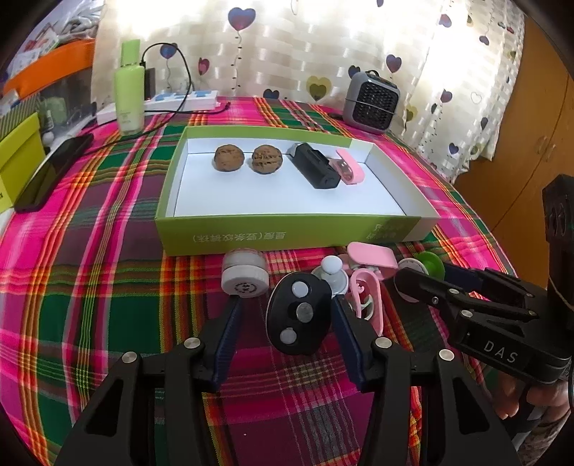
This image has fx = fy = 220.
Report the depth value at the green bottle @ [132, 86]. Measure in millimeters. 191 millimeters
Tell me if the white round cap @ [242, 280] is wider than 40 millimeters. No
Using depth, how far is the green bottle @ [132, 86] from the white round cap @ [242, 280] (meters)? 0.316 meters
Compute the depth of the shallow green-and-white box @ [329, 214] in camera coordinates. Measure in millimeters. 139 millimeters
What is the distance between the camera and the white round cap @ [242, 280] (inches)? 4.5 inches
